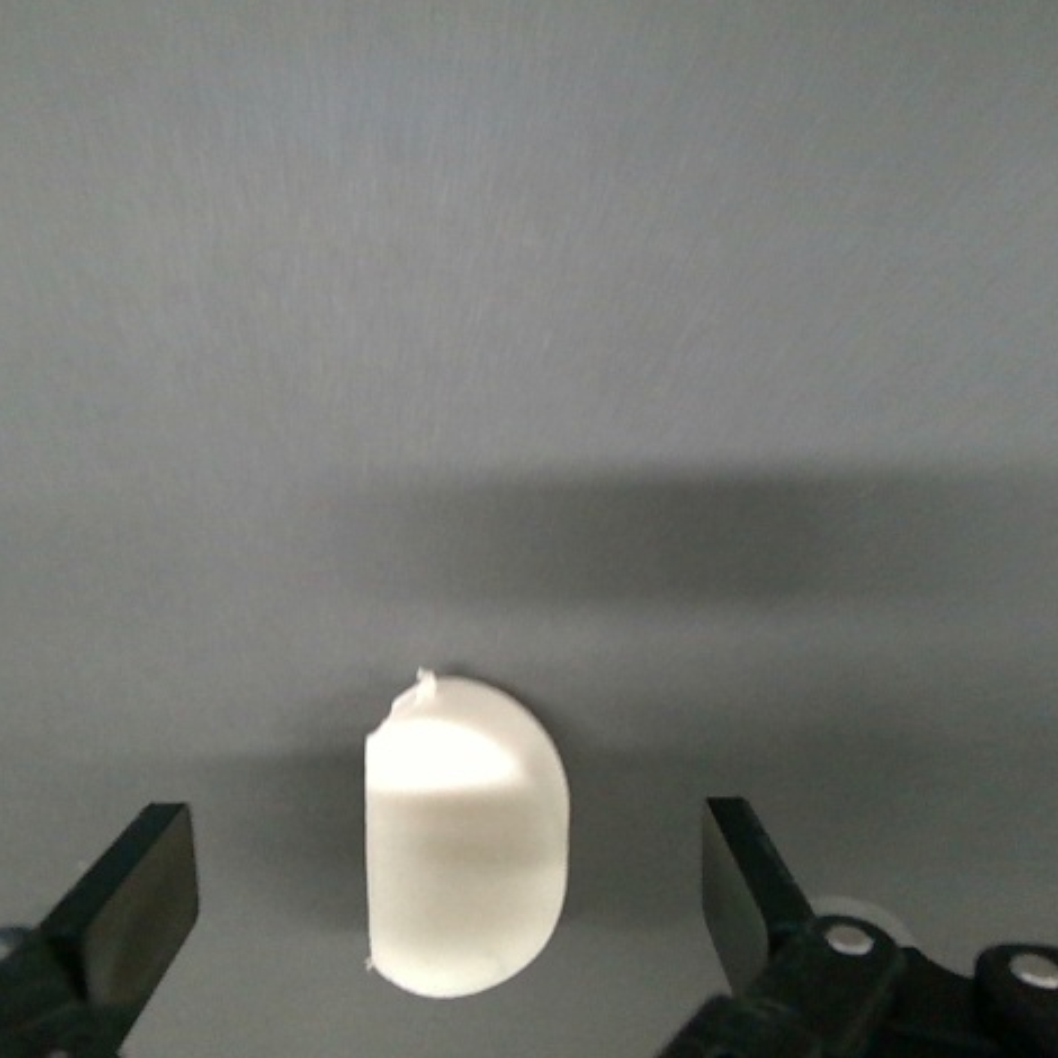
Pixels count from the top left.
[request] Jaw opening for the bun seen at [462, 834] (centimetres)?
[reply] Somewhere near 4.4 cm.
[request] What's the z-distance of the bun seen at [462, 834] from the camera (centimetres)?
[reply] Depth: 18.2 cm.
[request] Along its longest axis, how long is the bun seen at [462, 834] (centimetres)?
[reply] About 6.7 cm.
